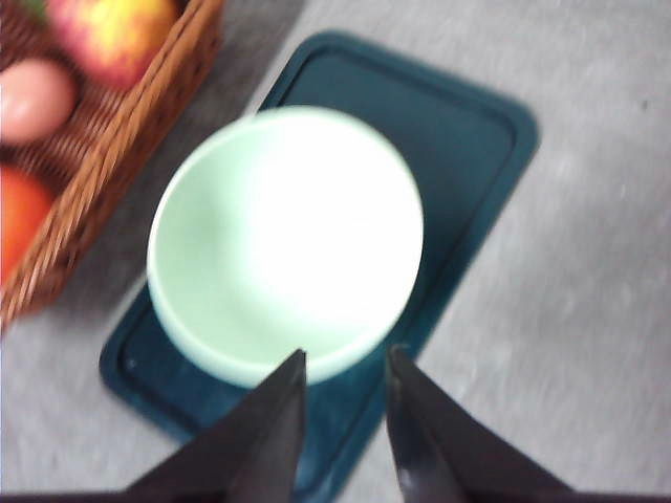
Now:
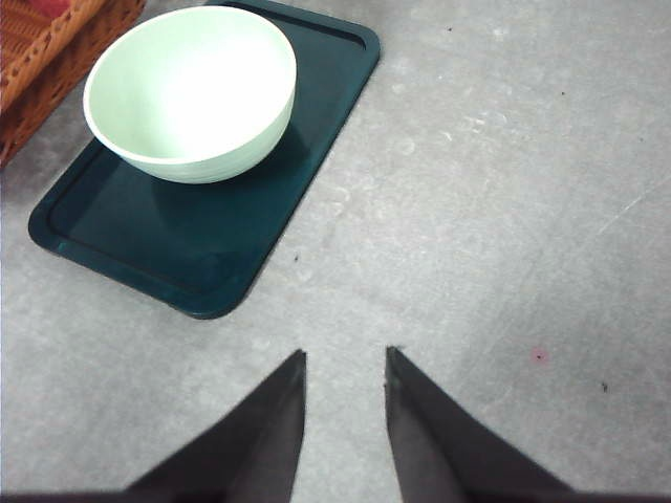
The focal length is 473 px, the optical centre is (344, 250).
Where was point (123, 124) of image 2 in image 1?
[199, 272]
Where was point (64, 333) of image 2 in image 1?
hidden
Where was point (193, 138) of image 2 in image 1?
[282, 268]
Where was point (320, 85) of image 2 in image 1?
[447, 192]
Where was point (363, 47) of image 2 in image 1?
[512, 136]
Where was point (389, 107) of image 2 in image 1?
[542, 235]
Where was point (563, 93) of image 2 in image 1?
out of view
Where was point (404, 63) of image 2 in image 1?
[569, 161]
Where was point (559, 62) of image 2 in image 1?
out of view
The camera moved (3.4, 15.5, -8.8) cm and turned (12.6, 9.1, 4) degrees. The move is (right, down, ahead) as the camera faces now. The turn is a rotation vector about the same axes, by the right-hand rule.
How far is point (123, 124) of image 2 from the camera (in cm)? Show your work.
In image 1: (199, 272)
Lens distortion: small
Corrected for the turn = (199, 272) rotated by (-12.6, -9.1, -4) degrees = (110, 399)
Parallax in y = 399 - 124 = 275 px
Pixels from centre = 399 - 250 = 149 px
Depth = (focal length · move down - pixels from centre · move ahead) / parallax = (473 · 15.5 - 149 · (-8.8)) / 275 = (7331.5 - (-1311.2)) / 275 = 8642.7 / 275 = 31.4 cm
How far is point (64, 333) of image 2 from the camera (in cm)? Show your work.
In image 1: hidden, so can't triangulate
Depth ≈ 29.4 cm
